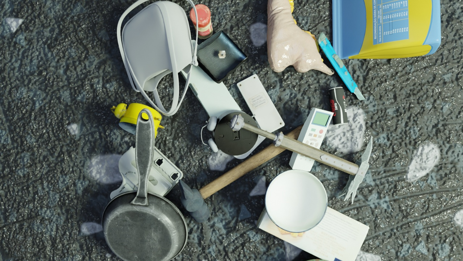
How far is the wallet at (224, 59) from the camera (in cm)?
72.7
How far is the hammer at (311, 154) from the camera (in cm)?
67.6
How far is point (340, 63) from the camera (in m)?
0.724
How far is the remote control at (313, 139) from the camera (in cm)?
70.9
